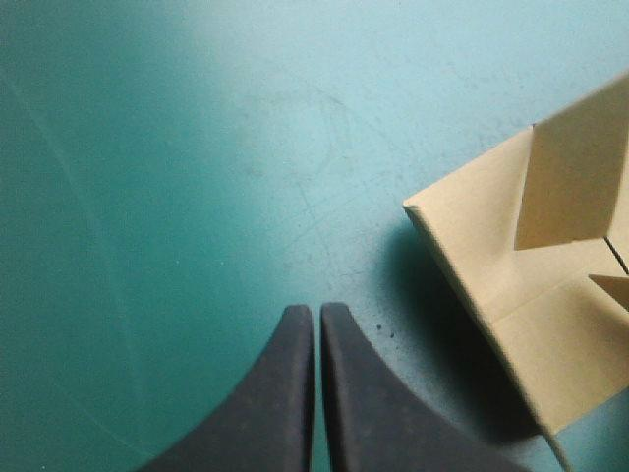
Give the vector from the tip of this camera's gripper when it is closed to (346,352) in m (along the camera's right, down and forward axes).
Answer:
(0.005, -0.005, -0.030)

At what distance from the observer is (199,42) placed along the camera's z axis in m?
0.41

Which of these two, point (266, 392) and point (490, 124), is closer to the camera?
point (266, 392)

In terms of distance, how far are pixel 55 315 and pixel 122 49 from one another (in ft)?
0.72

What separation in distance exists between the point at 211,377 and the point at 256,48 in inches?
10.33

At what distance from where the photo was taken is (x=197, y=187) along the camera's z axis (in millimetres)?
375

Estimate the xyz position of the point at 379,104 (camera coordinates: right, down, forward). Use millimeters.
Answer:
(56, -87, 394)

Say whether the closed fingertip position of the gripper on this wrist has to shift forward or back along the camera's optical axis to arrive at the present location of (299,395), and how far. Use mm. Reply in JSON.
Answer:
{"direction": "back", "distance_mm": 42}

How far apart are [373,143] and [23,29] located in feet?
1.03

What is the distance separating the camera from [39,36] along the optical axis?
415 mm

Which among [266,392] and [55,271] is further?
[55,271]

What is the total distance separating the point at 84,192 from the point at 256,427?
1.154 ft

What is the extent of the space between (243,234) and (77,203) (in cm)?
12.9

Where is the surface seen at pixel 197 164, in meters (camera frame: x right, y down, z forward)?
(-0.089, -0.037, 0.381)

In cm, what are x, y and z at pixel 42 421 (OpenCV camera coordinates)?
(-18.0, 14.1, 33.0)

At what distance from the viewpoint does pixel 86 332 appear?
13.63 inches

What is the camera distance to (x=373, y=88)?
39.8cm

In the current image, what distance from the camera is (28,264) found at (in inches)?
14.17

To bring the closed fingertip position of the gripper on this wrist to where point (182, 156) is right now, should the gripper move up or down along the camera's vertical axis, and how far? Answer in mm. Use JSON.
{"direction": "up", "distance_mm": 75}

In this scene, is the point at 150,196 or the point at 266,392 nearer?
the point at 266,392

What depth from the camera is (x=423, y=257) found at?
1.174ft

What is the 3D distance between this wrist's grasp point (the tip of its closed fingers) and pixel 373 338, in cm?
23.4

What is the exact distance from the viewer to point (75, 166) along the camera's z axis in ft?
1.25

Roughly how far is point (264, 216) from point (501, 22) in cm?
26.0

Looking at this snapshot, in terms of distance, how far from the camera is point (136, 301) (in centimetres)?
35.2
